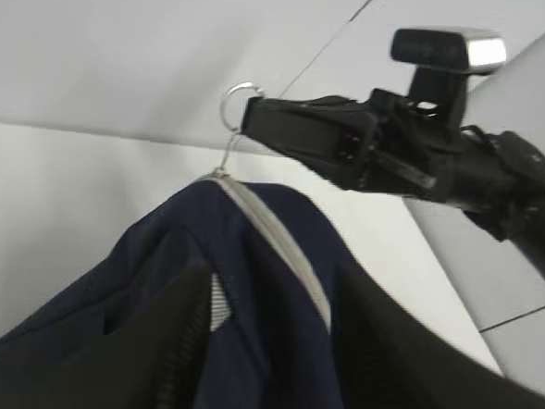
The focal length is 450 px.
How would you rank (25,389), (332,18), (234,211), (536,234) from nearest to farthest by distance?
1. (25,389)
2. (234,211)
3. (536,234)
4. (332,18)

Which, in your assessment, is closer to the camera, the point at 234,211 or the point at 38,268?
the point at 234,211

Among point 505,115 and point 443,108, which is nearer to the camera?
point 443,108

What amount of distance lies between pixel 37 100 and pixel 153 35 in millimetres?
121

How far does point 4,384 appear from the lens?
26.3 cm

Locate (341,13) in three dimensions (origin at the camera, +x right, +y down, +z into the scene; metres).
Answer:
(0.069, -0.190, 0.449)

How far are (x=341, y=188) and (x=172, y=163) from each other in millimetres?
286

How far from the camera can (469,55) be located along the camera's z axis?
0.256 meters

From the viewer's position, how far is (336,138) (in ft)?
0.890

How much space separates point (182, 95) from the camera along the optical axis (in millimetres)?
471

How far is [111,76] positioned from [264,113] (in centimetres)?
22.4

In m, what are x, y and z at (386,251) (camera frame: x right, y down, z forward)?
(0.177, 0.072, 0.714)

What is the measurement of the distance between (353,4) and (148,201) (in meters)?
0.284

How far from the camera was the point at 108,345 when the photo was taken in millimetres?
76

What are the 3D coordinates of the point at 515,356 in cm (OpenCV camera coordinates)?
(37.8, 23.6, 72.8)

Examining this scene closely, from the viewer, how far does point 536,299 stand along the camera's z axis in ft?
2.282

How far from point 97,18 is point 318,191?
411mm

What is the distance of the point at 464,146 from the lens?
0.277 metres

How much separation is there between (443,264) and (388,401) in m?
0.773

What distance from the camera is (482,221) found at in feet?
1.018

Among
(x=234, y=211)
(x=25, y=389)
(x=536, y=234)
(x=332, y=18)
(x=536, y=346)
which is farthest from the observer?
(x=536, y=346)

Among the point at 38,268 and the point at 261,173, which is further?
the point at 261,173

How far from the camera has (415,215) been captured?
0.826 metres
